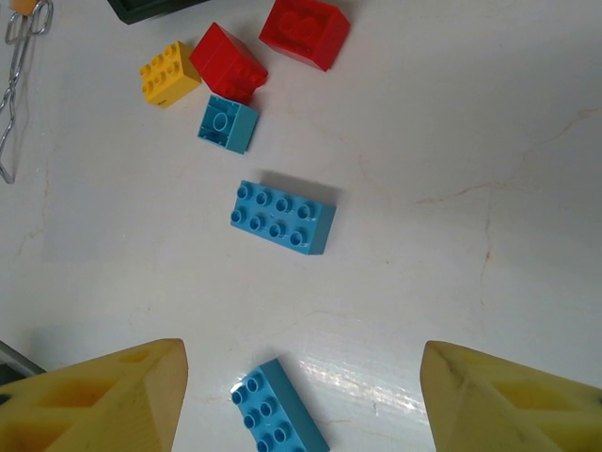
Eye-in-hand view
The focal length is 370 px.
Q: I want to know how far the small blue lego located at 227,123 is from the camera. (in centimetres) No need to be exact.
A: The distance from the camera to the small blue lego located at 227,123 comes out to 25 cm.
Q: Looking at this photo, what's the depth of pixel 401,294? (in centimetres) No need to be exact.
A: The depth of pixel 401,294 is 20 cm.
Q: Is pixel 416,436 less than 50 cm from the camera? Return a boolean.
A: true
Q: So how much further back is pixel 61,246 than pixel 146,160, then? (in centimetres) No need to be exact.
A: Along the depth axis, pixel 61,246 lies beyond pixel 146,160 by 7 cm.
